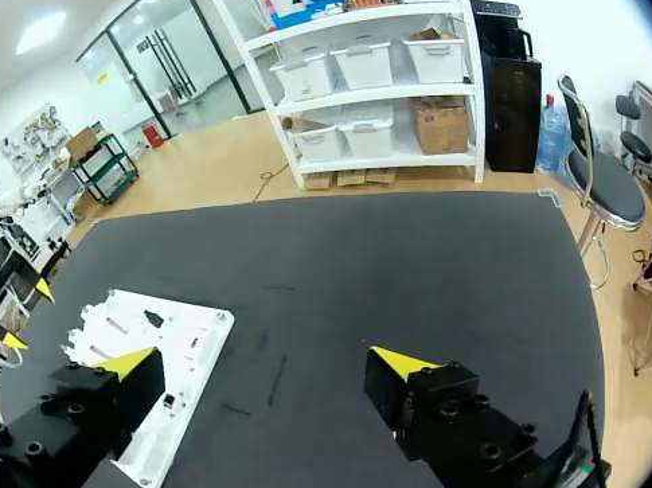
Q: closer to camera: the point at (243, 19) or the point at (363, 106)?
(A) the point at (363, 106)
(B) the point at (243, 19)
A: (A) the point at (363, 106)
Q: does the point at (198, 457) exceed 0.4 meters in distance from the camera
(A) No
(B) Yes
A: (A) No
Q: How far apart are the point at (179, 438) and the point at (198, 457) in real space, point to point?
(A) 0.03 meters
(B) 0.06 meters
(C) 0.02 meters
A: (A) 0.03 meters
Q: Estimate the distance between the camera and the point at (381, 145).
(A) 2.97 meters
(B) 1.45 meters
A: (B) 1.45 meters
Q: Find the distance between the point at (108, 180) and the camera.
(A) 0.65 meters
(B) 2.54 meters
(C) 1.28 meters
A: (B) 2.54 meters
Q: depth from camera for the point at (176, 153)
(A) 1.35 meters
(B) 2.87 meters
A: (B) 2.87 meters
